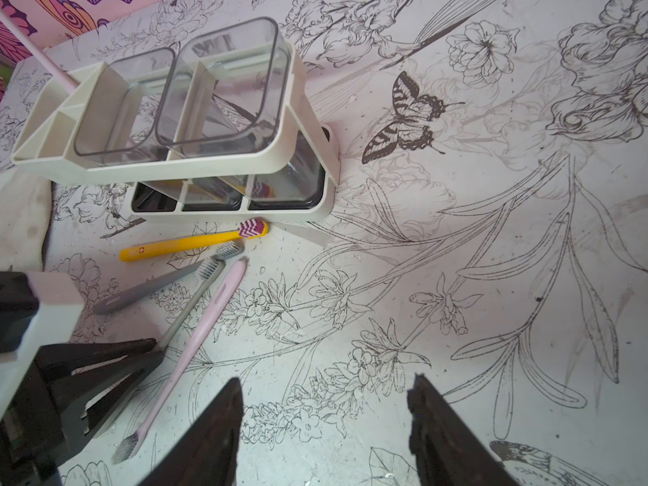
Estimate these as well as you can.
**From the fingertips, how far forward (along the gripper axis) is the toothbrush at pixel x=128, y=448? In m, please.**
Something like 0.073 meters.

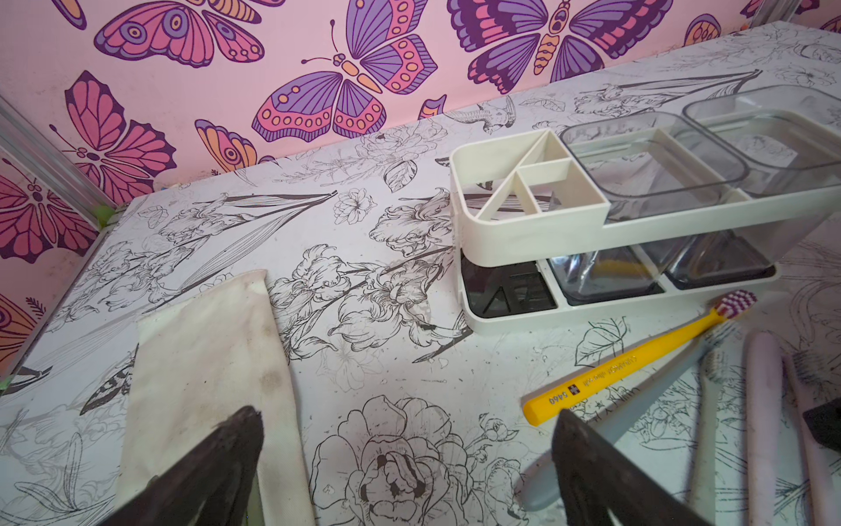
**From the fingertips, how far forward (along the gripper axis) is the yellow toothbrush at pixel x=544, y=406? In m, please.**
Something like 0.066 meters.

